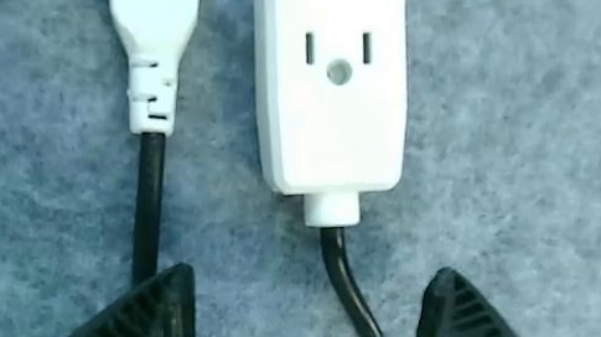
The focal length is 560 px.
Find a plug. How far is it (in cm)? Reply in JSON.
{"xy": [331, 57], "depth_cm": 11.2}
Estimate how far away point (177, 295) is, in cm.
11.0
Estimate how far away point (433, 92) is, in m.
0.13
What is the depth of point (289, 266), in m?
0.13
